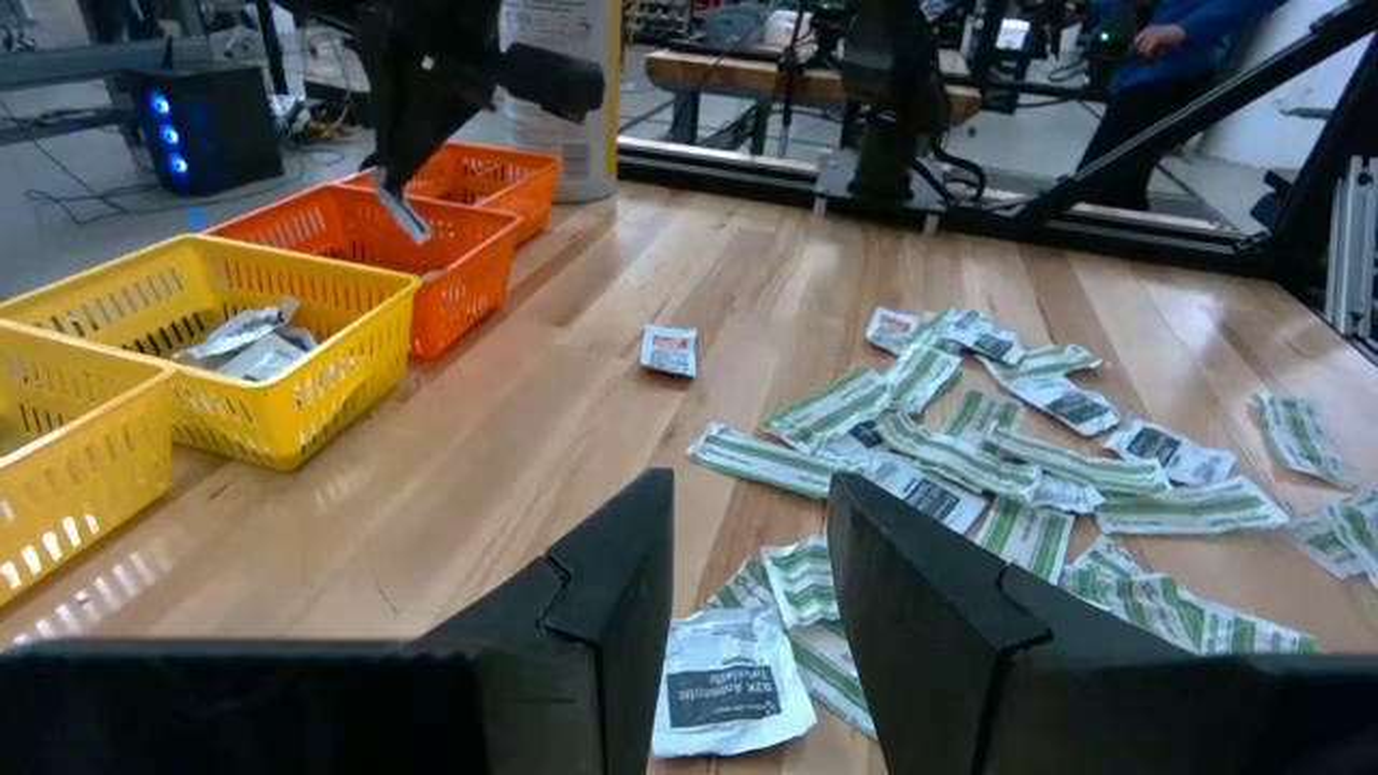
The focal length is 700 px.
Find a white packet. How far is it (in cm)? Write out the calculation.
Position in the image: (668, 343)
Opposite edges: (641, 347), (695, 354)
Size in the image = √((695 − 641)² + (354 − 347)²) = 54 px
Physical size ≈ 3.4 cm
Distance = focal length × physical size ÷ size in the image = 700 × 3.4 ÷ 54 = 44.1 cm
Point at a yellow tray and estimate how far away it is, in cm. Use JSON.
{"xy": [145, 304], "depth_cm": 36.6}
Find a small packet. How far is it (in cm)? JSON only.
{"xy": [1198, 463], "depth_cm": 36.9}
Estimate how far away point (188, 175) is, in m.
2.888
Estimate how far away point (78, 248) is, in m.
2.434
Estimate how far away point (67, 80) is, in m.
2.600
